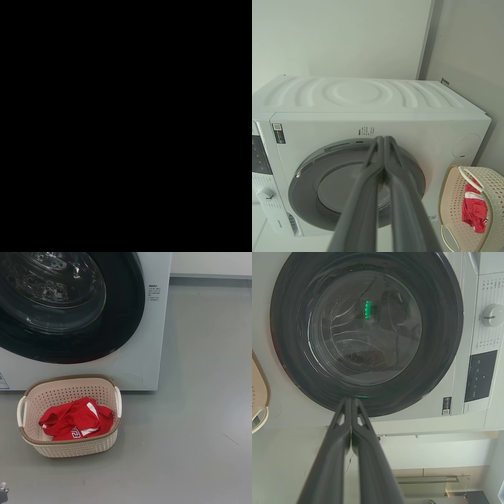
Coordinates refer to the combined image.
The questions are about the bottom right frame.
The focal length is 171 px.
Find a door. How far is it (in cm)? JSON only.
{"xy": [363, 332], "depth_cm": 48.3}
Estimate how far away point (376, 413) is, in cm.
50.5
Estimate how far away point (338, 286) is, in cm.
42.4
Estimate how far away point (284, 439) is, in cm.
85.9
